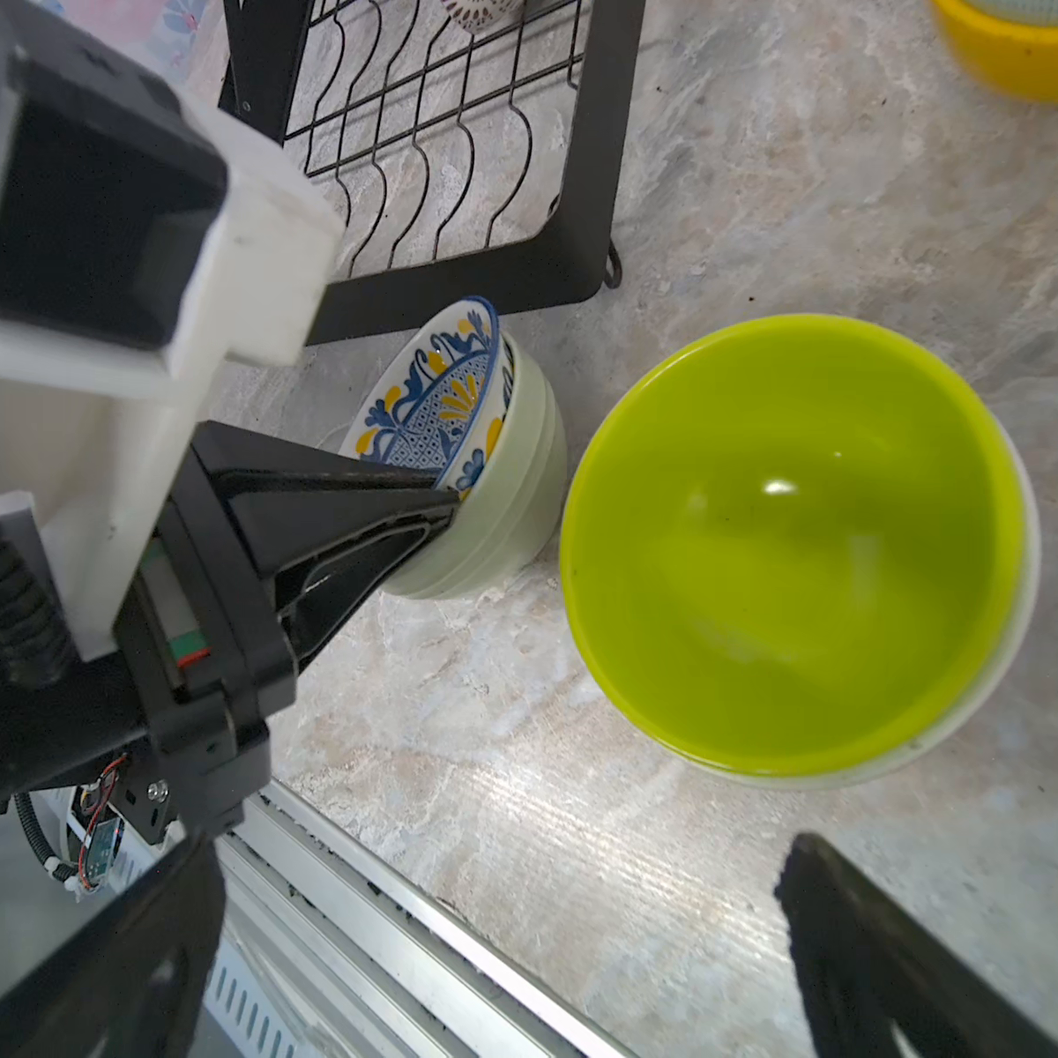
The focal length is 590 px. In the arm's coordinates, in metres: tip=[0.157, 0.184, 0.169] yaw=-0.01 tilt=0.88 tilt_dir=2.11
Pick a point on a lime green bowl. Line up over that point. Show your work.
Lime green bowl: at (801, 560)
Going straight down, the gripper lands at: (737, 770)
Error right in the picture ≈ 0.034 m
Error up in the picture ≈ 0.066 m
Picture right, in the arm's axes = (cos(yaw), sin(yaw)) = (cos(-0.01), sin(-0.01)) = (1.000, -0.010)
Picture up, in the arm's axes = (-sin(yaw), cos(yaw)) = (0.010, 1.000)
Move = error right × picture right + error up × picture up = 0.034 × (1.000, -0.010) + 0.066 × (0.010, 1.000) = (0.035, 0.066) m
Target = tip + move = (0.157, 0.184) + (0.035, 0.066) = (0.192, 0.250) m
Length of the move = √(0.035² + 0.066²) = 0.075 m
Already lined up (within 0.02 m)? 0.075 ≥ 0.02, so no
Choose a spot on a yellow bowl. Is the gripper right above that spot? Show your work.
Yellow bowl: at (1048, 63)
Going straight down, the gripper lands at: (737, 770)
Error right in the picture ≈ 0.115 m
Error up in the picture ≈ 0.194 m
Picture right, in the arm's axes = (cos(yaw), sin(yaw)) = (cos(-0.01), sin(-0.01)) = (1.000, -0.010)
Picture up, in the arm's axes = (-sin(yaw), cos(yaw)) = (0.010, 1.000)
Move = error right × picture right + error up × picture up = 0.115 × (1.000, -0.010) + 0.194 × (0.010, 1.000) = (0.117, 0.193) m
Target = tip + move = (0.157, 0.184) + (0.117, 0.193) = (0.274, 0.377) m
Length of the move = √(0.117² + 0.193²) = 0.226 m
Lined up (within 0.02 m)? 0.226 ≥ 0.02, so no
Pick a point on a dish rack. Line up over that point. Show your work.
Dish rack: at (454, 134)
Going straight down, the gripper lands at: (737, 770)
Error right in the picture ≈ -0.139 m
Error up in the picture ≈ 0.345 m
Picture right, in the arm's axes = (cos(yaw), sin(yaw)) = (cos(-0.01), sin(-0.01)) = (1.000, -0.010)
Picture up, in the arm's axes = (-sin(yaw), cos(yaw)) = (0.010, 1.000)
Move = error right × picture right + error up × picture up = -0.139 × (1.000, -0.010) + 0.345 × (0.010, 1.000) = (-0.136, 0.346) m
Target = tip + move = (0.157, 0.184) + (-0.136, 0.346) = (0.021, 0.530) m
Length of the move = √((-0.136)² + 0.346²) = 0.372 m
Already lined up (within 0.02 m)? 0.372 ≥ 0.02, so no
